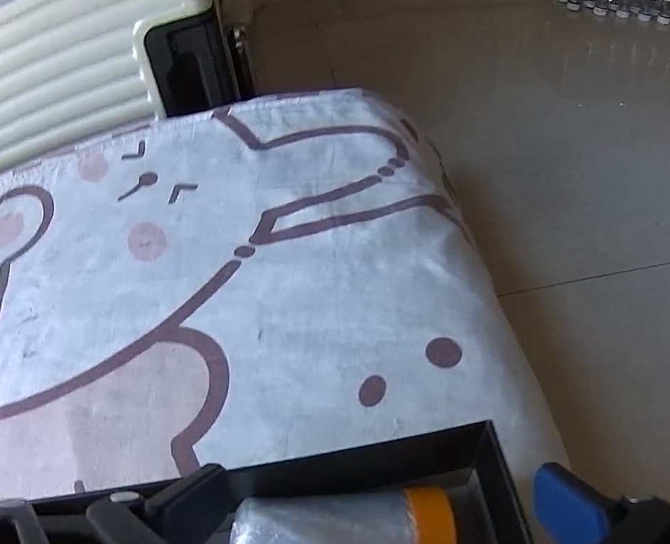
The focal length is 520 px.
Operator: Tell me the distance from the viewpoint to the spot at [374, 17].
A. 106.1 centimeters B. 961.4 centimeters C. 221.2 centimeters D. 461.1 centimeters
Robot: A.
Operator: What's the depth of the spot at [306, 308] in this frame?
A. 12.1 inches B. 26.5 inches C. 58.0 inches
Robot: A.
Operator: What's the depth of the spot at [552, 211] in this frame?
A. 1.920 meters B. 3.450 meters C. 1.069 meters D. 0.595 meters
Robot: D.
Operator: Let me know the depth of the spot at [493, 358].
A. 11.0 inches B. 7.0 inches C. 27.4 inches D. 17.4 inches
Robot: A.
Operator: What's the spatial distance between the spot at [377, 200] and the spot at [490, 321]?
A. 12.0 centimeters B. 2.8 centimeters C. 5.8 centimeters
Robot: A.
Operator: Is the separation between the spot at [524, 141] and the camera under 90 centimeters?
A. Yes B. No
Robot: A.
